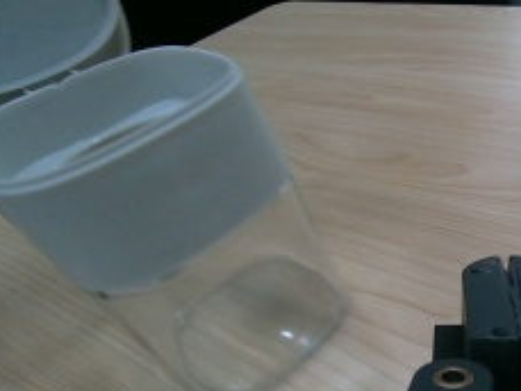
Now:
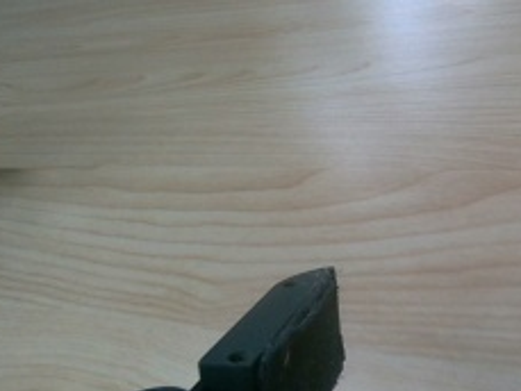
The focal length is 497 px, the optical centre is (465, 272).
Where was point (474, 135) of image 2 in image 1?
out of view
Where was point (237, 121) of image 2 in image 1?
out of view
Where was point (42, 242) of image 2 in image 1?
out of view
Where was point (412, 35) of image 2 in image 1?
out of view
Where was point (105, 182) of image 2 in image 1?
hidden
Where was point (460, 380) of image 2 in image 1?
out of view
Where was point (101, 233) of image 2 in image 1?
out of view
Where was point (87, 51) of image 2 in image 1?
[382, 106]
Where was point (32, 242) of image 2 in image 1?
out of view
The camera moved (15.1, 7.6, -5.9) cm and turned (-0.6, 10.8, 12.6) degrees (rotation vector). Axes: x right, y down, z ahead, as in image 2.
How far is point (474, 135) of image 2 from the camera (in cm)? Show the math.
In image 1: out of view, so can't triangulate
Depth ≈ 21.4 cm
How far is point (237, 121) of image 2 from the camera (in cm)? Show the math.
In image 1: out of view, so can't triangulate
Depth ≈ 26.1 cm
